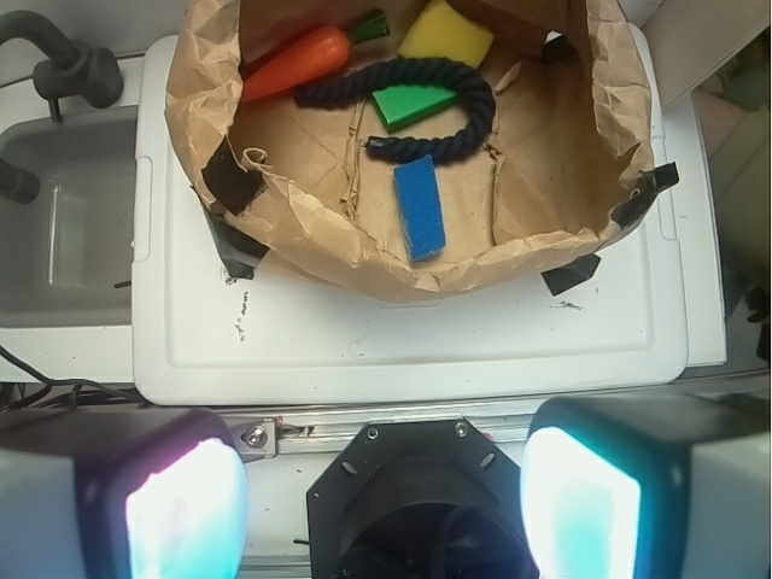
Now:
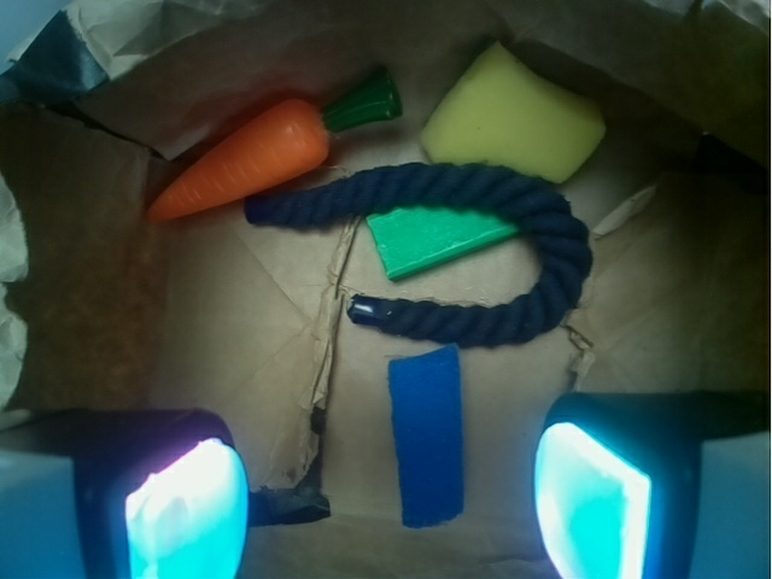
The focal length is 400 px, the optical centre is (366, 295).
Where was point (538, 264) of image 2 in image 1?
[468, 113]
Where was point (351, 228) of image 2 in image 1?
[361, 103]
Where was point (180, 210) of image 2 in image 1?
[254, 94]
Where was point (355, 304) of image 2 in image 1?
[370, 141]
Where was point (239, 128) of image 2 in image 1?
[293, 44]
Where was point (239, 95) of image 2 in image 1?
[300, 21]
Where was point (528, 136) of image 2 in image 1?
[457, 41]
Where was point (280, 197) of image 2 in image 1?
[318, 84]
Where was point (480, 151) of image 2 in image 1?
[433, 51]
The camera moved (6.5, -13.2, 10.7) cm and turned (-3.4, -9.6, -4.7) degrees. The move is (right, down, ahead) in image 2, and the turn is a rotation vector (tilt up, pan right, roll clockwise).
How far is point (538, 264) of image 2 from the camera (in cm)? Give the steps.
In image 1: (468, 113)
Lens distortion: small
Corrected for the turn = (468, 113) rotated by (3.4, 9.6, 4.7) degrees = (565, 83)
Shift in y = 83 - 264 = -181 px
Pixels from centre = 83 - 295 = -212 px
Depth = (focal length × move down - pixels from centre × move ahead) / shift = (400 × (-13.2) - (-212) × 10.7) / (-181) = (-5280 - (-2268.4)) / (-181) = -3011.6 / (-181) = 16.6 cm
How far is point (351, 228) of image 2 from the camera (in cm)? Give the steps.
In image 1: (361, 103)
Lens distortion: small
Corrected for the turn = (361, 103) rotated by (3.4, 9.6, 4.7) degrees = (447, 73)
Shift in y = 73 - 228 = -155 px
Pixels from centre = 73 - 295 = -222 px
Depth = (focal length × move down - pixels from centre × move ahead) / shift = (400 × (-13.2) - (-222) × 10.7) / (-155) = (-5280 - (-2375.4)) / (-155) = -2904.6 / (-155) = 18.7 cm
